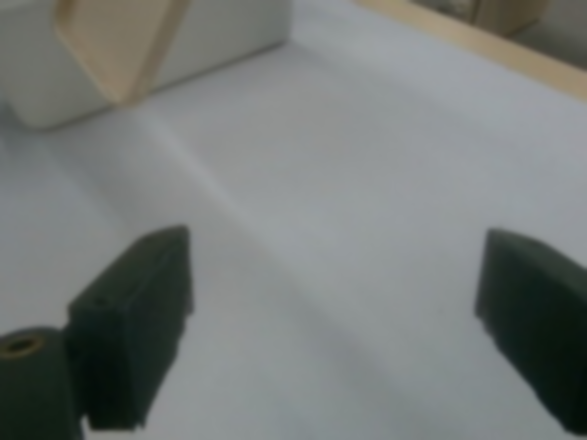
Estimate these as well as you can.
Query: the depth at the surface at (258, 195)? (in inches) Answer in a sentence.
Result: The range from the camera to the surface at (258, 195) is 11.1 inches.
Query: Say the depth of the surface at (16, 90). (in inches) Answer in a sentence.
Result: The distance from the camera to the surface at (16, 90) comes out to 11.8 inches.
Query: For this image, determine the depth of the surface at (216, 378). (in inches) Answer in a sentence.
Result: Along the camera's viewing axis, the surface at (216, 378) is 7.9 inches out.
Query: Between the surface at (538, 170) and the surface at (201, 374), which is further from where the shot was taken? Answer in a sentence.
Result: Of the surface at (201, 374) and the surface at (538, 170), the one with the larger depth is the surface at (538, 170).
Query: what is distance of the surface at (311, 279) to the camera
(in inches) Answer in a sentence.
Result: The surface at (311, 279) sits 9.3 inches from the camera.
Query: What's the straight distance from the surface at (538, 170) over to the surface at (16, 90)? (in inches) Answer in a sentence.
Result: From the surface at (538, 170) to the surface at (16, 90) it is 15.0 inches.
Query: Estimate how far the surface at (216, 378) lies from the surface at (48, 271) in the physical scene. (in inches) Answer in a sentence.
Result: The estimated distance from the surface at (216, 378) to the surface at (48, 271) is 4.9 inches.
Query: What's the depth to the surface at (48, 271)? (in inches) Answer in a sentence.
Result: Relative to the camera, the surface at (48, 271) sits at a depth of 9.6 inches.
